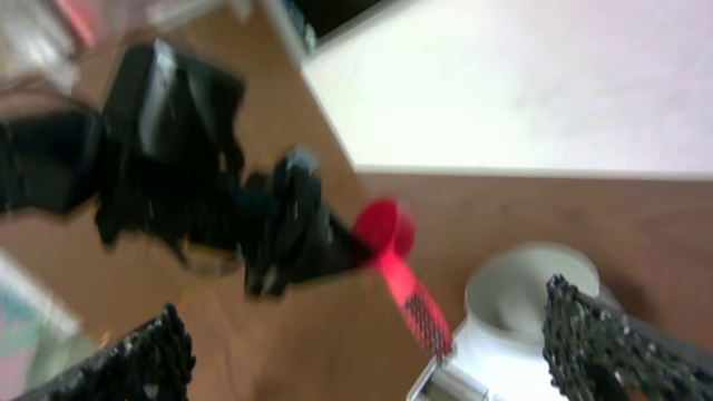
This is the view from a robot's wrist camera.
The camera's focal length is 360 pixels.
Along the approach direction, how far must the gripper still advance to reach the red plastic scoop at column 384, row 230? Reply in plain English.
Counting only the direction the gripper points, the red plastic scoop is ahead of the jaw tips by 190 mm.
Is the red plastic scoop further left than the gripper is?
nope
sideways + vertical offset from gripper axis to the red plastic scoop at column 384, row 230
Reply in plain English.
Aligning the claw with the red plastic scoop at column 384, row 230 in the gripper frame takes 25 mm to the right and 77 mm down.
